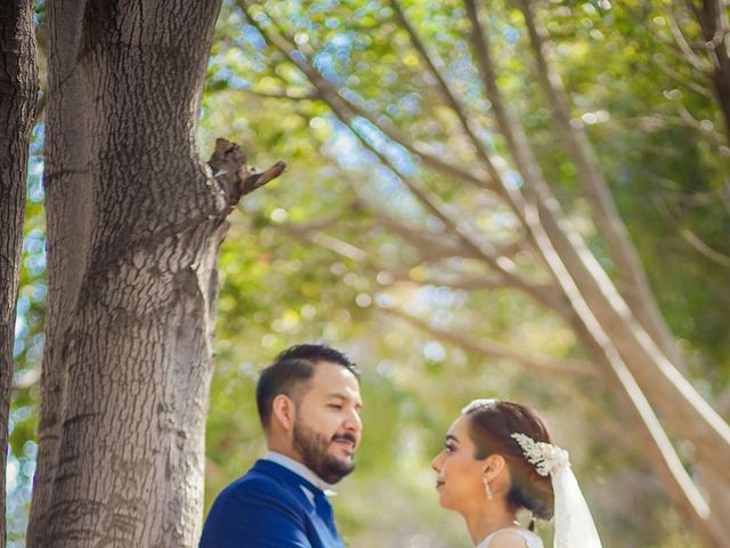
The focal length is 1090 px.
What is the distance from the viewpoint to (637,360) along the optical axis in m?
7.91

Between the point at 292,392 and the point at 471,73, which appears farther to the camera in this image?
the point at 471,73

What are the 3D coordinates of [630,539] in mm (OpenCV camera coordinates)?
(4595, 4595, 18922)

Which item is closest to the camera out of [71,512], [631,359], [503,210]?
[71,512]

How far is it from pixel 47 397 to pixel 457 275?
8.13m

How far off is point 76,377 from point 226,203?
0.82 m

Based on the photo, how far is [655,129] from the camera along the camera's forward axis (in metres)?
9.98

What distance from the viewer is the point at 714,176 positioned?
32.5 ft

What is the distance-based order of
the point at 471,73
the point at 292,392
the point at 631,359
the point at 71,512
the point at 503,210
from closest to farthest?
the point at 71,512
the point at 292,392
the point at 631,359
the point at 471,73
the point at 503,210

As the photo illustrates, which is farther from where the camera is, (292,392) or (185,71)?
(292,392)

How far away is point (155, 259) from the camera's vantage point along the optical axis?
3.77 meters

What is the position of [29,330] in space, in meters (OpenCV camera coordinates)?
(-2.67, 0.45, 8.67)

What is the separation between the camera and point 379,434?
16609 millimetres

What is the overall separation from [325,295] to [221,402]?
137cm

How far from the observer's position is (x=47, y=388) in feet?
12.7

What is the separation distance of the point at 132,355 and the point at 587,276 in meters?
5.20

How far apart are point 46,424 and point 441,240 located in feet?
21.9

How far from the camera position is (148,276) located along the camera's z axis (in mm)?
3748

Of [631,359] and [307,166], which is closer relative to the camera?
[631,359]

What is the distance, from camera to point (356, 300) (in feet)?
33.3

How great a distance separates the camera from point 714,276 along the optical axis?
38.3 ft

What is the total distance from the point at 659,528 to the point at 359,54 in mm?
12970

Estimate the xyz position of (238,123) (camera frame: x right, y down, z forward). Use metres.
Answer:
(-1.05, -1.25, 9.12)
